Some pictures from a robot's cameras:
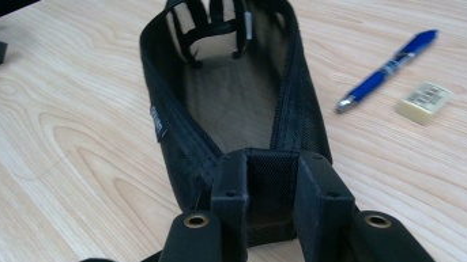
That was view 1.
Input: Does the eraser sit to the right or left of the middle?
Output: right
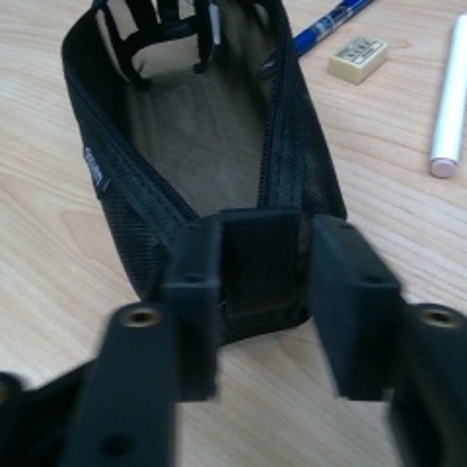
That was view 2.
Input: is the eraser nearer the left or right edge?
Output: right
